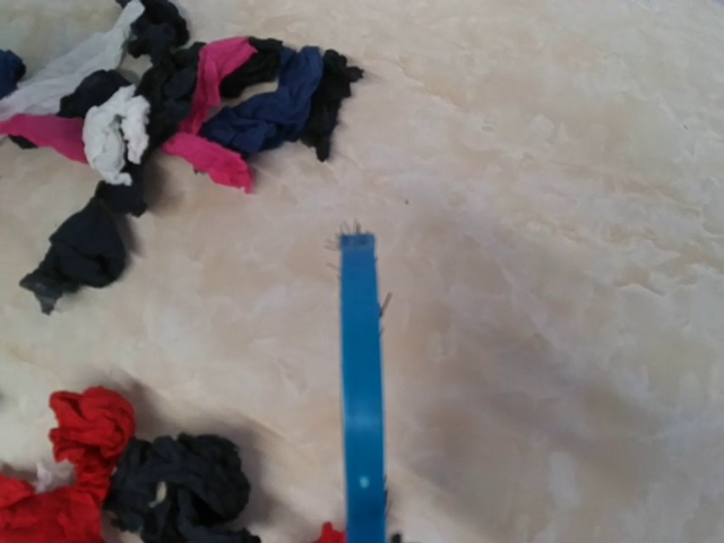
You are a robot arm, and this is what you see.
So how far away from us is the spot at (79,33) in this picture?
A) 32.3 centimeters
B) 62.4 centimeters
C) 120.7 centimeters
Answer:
A
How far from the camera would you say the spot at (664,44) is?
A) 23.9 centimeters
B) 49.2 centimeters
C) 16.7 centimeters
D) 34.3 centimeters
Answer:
D
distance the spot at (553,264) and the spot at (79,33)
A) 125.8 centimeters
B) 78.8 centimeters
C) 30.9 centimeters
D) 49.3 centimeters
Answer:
C
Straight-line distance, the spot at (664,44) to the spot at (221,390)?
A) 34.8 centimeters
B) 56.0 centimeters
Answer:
A
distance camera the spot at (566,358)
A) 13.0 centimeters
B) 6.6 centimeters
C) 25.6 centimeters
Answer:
C
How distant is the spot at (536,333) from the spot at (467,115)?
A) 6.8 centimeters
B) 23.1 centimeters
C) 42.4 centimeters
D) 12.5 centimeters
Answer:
D
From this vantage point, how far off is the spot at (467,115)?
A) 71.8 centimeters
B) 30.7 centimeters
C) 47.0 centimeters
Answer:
B
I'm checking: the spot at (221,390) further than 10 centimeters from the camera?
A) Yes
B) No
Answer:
A
